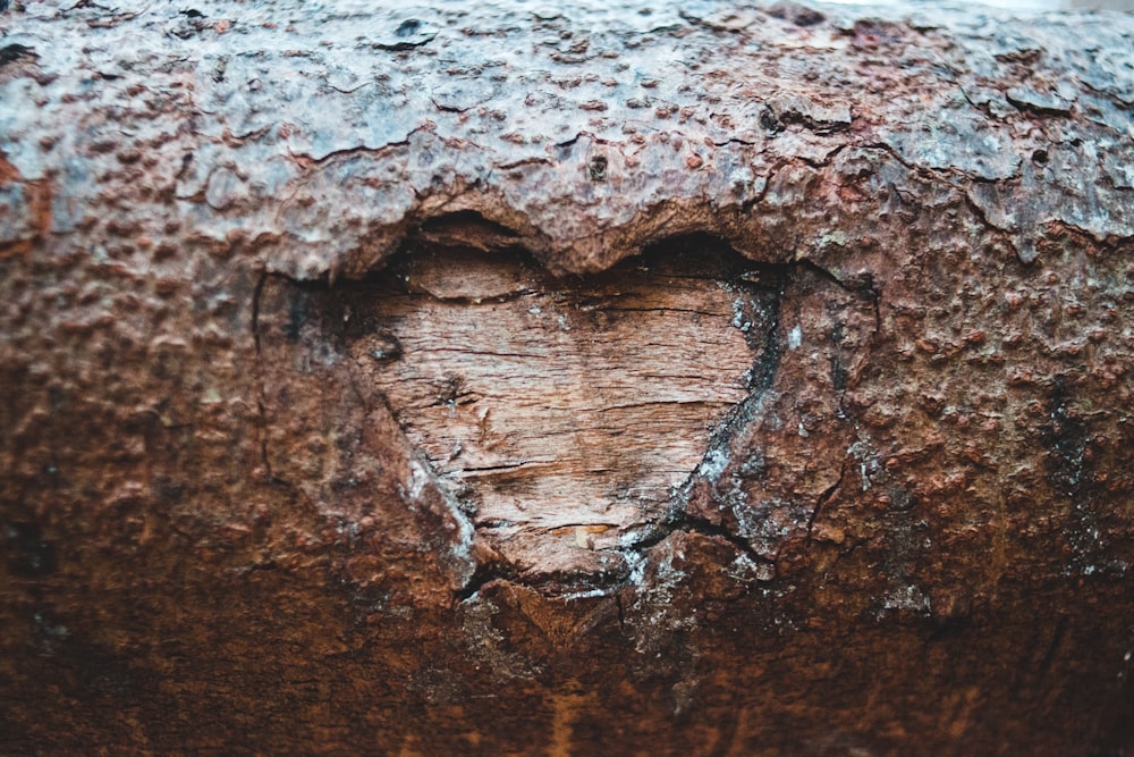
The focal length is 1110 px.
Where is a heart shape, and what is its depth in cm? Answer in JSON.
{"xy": [559, 385], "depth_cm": 28.5}
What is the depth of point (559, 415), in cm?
28.6
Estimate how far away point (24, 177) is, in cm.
25.6
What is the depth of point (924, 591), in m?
0.30
